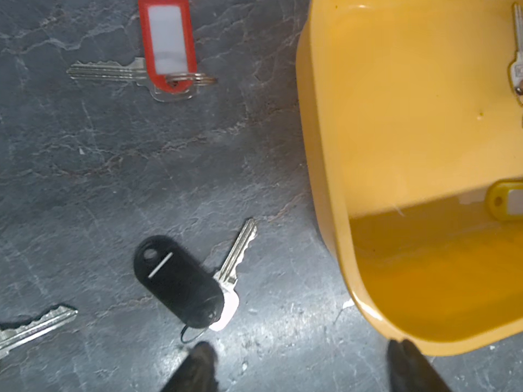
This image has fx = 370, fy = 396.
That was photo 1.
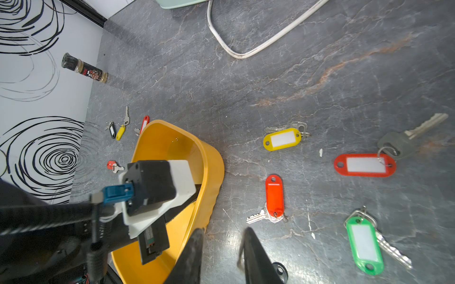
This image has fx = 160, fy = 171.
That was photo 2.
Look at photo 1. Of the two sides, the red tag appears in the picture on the left.
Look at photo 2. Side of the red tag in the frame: right.
